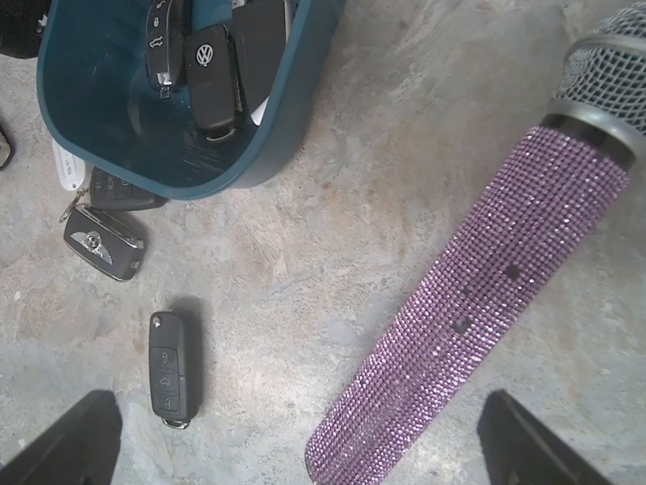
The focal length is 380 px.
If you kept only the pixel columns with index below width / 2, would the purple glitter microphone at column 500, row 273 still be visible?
no

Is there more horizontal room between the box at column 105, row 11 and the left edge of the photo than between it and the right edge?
no

